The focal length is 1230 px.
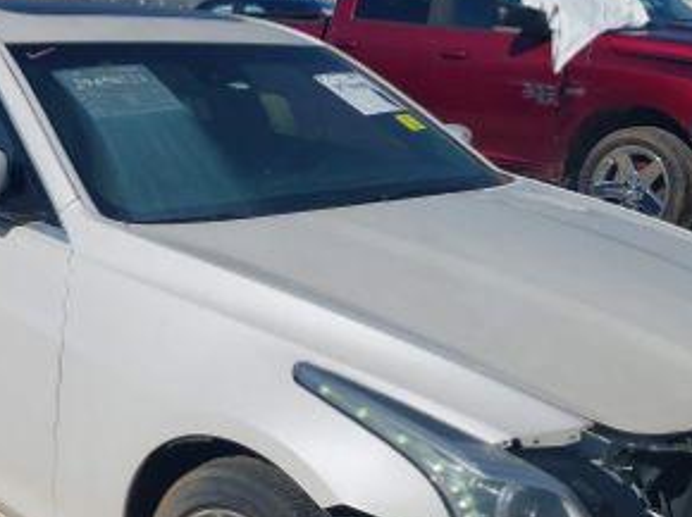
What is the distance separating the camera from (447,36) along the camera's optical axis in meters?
8.75

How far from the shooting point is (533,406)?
2.44 meters

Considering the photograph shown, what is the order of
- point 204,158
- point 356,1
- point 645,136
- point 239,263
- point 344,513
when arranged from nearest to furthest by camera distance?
1. point 344,513
2. point 239,263
3. point 204,158
4. point 645,136
5. point 356,1

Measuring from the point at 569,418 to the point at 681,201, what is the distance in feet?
18.2

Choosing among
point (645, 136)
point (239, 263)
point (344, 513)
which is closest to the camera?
point (344, 513)

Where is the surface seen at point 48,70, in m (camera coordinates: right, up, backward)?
(-0.83, 0.53, -3.45)

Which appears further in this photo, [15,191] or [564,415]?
[15,191]

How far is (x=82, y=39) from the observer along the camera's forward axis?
12.0 ft

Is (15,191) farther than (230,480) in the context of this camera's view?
Yes

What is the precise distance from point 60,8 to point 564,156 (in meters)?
4.92

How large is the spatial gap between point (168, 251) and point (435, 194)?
3.78ft

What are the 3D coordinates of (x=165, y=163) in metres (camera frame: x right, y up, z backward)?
(-0.49, 0.26, -3.35)

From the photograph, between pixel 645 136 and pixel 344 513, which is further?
pixel 645 136

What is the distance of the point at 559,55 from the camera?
8.21 metres

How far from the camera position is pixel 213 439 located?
2.66m

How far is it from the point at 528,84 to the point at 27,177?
561 cm

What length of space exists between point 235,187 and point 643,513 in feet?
4.97

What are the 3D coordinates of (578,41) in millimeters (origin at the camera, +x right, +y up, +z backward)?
(1514, 1409, -8217)

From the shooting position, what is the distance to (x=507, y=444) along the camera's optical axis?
7.73 ft

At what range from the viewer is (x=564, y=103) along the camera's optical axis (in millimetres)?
8224

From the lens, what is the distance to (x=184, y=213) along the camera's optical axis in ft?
10.5

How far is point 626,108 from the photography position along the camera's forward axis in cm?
802

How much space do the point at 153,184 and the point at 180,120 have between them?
0.35 metres
